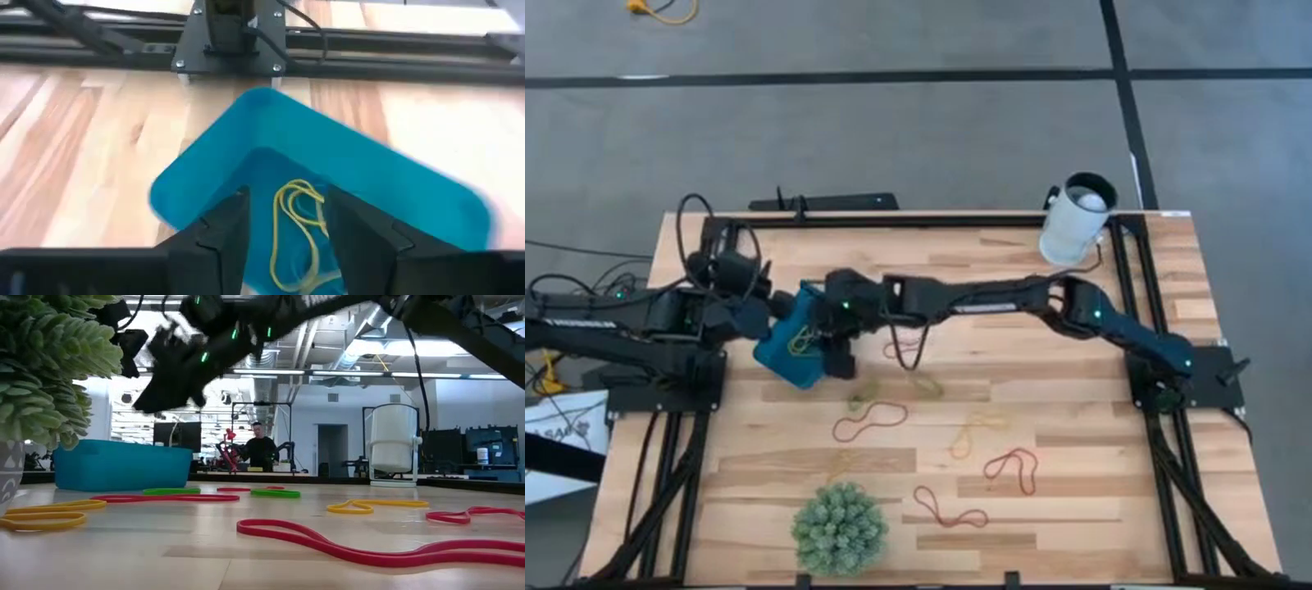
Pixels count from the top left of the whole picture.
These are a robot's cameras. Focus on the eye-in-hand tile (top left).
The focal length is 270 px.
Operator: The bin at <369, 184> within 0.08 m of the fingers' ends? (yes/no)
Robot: No
